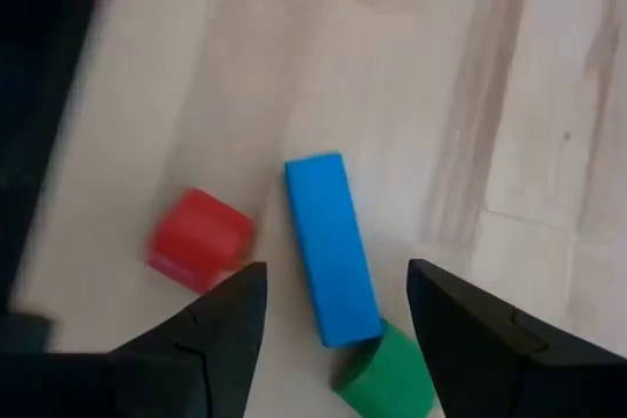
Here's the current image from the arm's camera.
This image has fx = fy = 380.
Would a small leftward step of the gripper, as seen by the wrist camera, shrink its side-to-side gap to the red block near (202, 236)? yes
Seen from the camera, does reaching the blue block near (346, 312) from its right put the hand between the red block near (202, 236) and the blue block near (346, 312)? no
